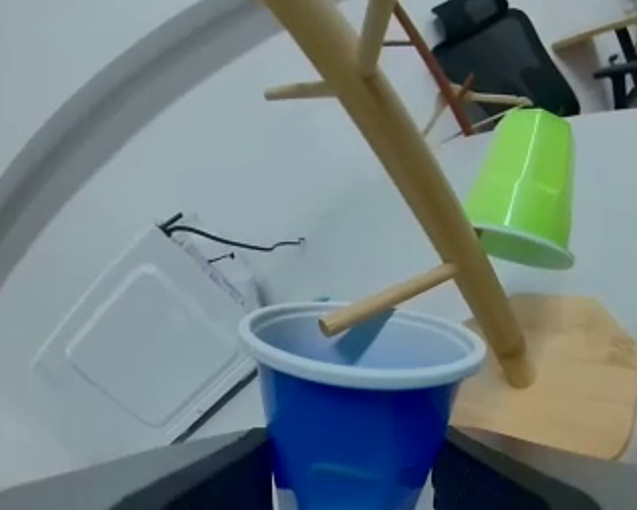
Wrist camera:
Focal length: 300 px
Q1. Work out whether the point at (317,206) or the point at (561,347) is the more distant one.
a: the point at (317,206)
b: the point at (561,347)
A1. a

Q2. How much more depth does the point at (220,33) have than the point at (561,484)?
a: 1.299 m
b: 0.822 m
A2. b

Q3. How far does the camera sit from the point at (236,458)?
a: 0.066 m
b: 0.020 m
c: 0.036 m
d: 0.011 m
A3. a

Q4. What's the camera's distance to the point at (238,398)?
a: 0.821 m
b: 0.424 m
c: 0.219 m
d: 1.589 m
A4. b

Q5. Range to the point at (172,371)?
a: 0.728 m
b: 0.391 m
c: 1.354 m
A5. b

